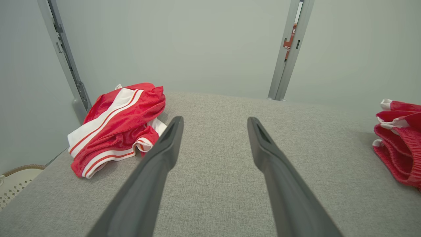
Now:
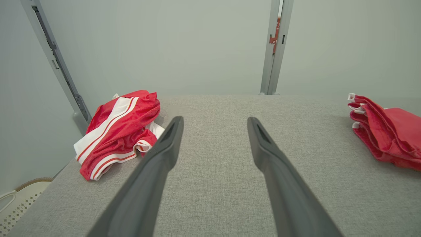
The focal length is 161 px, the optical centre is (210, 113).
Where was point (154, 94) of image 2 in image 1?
[161, 88]
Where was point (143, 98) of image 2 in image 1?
[148, 91]
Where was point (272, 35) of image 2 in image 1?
[287, 39]
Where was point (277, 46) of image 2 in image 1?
[290, 53]
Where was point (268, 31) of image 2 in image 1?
[283, 34]
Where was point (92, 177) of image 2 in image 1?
[84, 175]
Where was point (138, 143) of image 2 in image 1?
[138, 140]
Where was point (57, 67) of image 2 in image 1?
[61, 51]
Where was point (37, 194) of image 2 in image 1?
[26, 181]
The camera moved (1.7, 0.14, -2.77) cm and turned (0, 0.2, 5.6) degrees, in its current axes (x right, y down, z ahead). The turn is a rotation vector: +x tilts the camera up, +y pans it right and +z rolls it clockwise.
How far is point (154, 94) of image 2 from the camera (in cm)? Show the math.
Same point in image 1: (161, 88)
Lens distortion: small
Without the rotation = (161, 88) rotated by (0, -0.2, -5.6) degrees = (158, 93)
Disparity in x = 158 - 154 = 4 px, too small to triangulate
Depth by eye ≈ 34.1 cm
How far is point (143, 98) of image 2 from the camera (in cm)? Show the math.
Same point in image 1: (148, 91)
Lens distortion: small
Without the rotation = (148, 91) rotated by (0, -0.2, -5.6) degrees = (145, 97)
Disparity in x = 145 - 143 = 2 px, too small to triangulate
Depth by eye ≈ 33.3 cm
